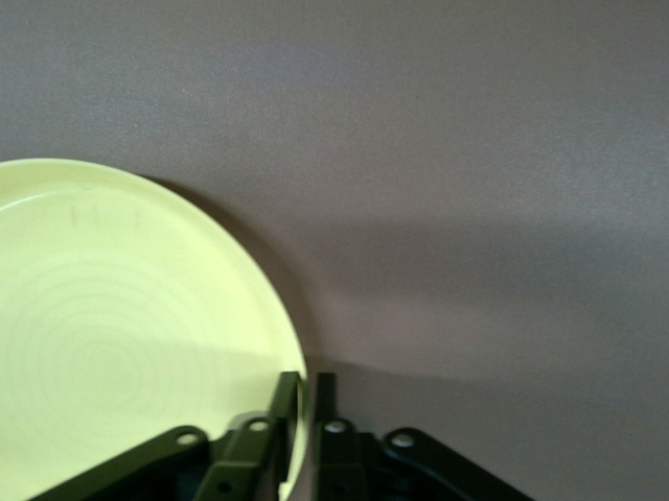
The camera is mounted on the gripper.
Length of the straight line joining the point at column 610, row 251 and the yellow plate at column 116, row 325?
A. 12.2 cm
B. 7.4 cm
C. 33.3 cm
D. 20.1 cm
D

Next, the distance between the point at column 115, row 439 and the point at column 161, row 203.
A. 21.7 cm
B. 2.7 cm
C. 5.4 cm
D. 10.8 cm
D

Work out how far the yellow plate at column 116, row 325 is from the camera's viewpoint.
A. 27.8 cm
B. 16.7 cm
B

